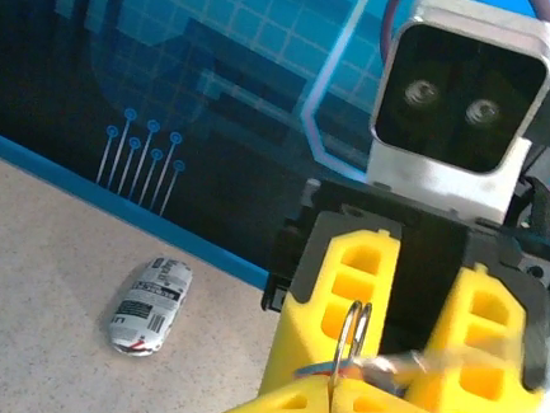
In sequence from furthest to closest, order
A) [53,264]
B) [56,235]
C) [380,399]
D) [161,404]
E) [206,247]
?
[206,247]
[56,235]
[53,264]
[161,404]
[380,399]

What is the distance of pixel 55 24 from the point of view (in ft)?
2.34

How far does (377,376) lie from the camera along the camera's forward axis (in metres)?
0.11

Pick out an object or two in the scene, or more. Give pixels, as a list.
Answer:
- keyring [361, 327]

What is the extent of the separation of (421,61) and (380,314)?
72 mm

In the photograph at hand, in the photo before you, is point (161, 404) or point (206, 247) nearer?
point (161, 404)

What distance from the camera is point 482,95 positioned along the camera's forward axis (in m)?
0.14

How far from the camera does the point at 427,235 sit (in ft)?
0.52

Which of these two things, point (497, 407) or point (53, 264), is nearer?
point (497, 407)

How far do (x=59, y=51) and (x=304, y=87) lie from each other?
35.2cm

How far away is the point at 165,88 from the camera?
713 mm

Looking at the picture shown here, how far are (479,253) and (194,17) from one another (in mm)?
601

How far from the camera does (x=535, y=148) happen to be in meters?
0.15

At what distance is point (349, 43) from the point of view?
627 millimetres

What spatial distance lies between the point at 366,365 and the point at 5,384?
47.9 cm

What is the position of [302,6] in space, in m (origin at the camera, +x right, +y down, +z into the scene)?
(0.036, -0.248, 0.623)

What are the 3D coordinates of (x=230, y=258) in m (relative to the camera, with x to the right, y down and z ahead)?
(-0.069, 0.083, 0.794)

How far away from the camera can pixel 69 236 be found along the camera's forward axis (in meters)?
0.68
